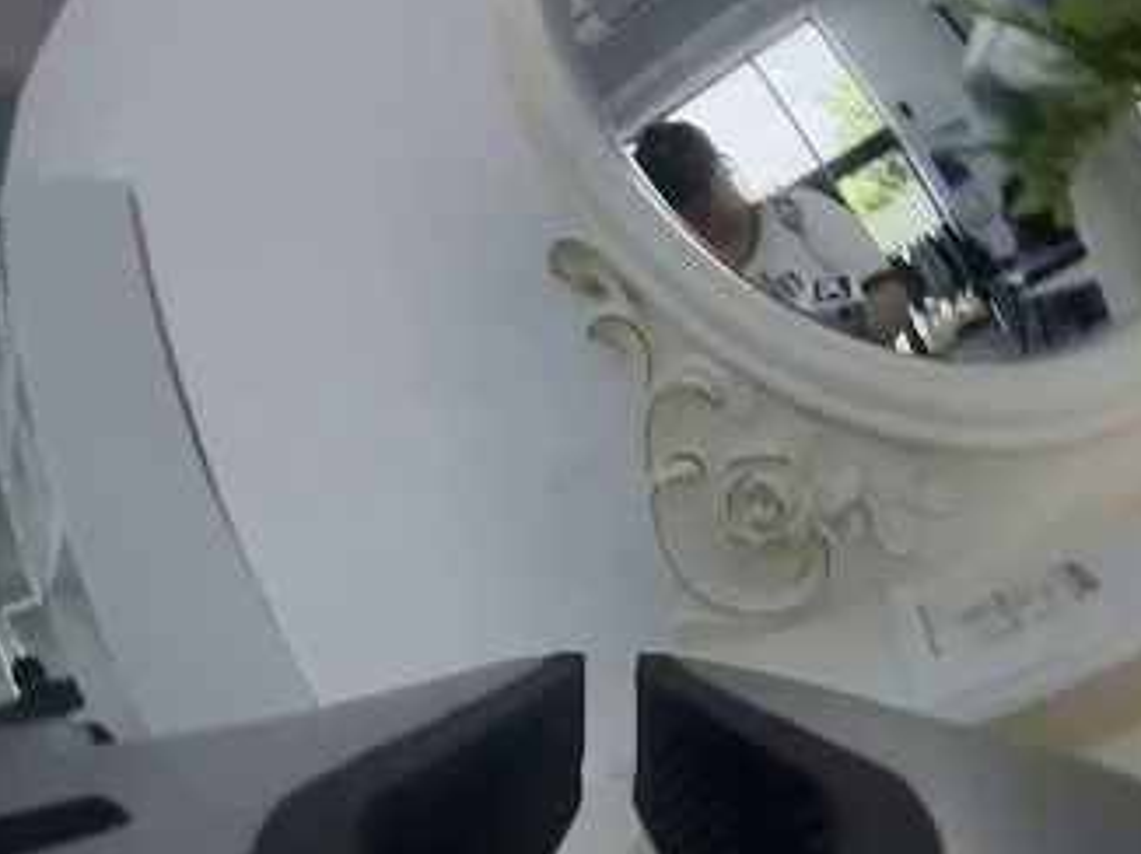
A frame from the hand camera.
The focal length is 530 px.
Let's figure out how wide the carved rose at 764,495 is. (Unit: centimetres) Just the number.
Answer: 5.9
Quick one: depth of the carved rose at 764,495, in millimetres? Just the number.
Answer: 324
